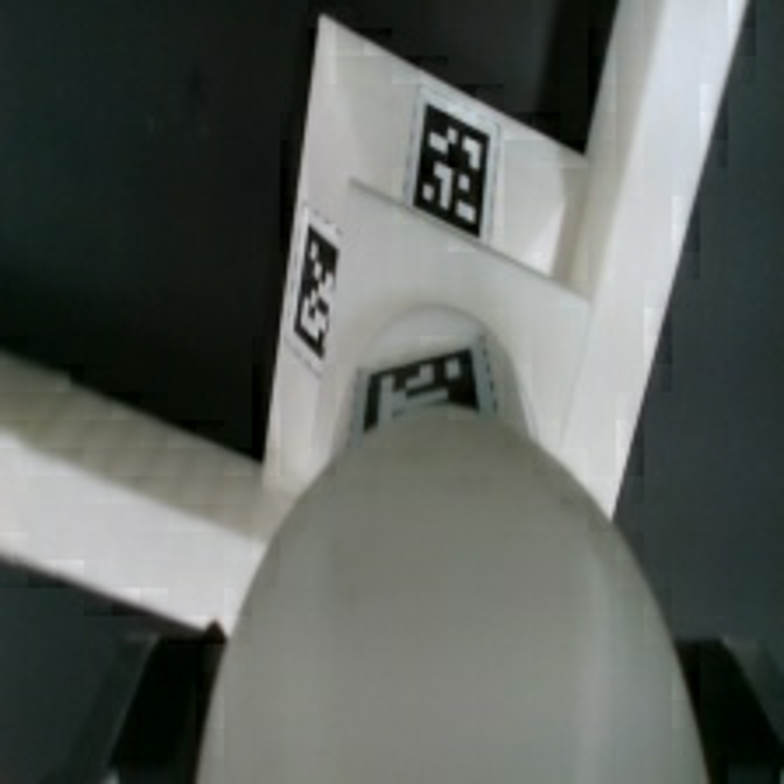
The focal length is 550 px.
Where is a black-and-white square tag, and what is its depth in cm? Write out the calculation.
Position in the image: (453, 155)
Edge pixels: (410, 160), (494, 168)
Apparent size = sqrt((494 - 410)^2 + (168 - 160)^2) = 84 px
Real size: about 2.5 cm
Distance from the camera = focal length * real size / apparent size = 550 * 2.5 / 84 = 16.4 cm
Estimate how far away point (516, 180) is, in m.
0.166
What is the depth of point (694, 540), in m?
0.209
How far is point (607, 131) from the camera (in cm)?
16.7
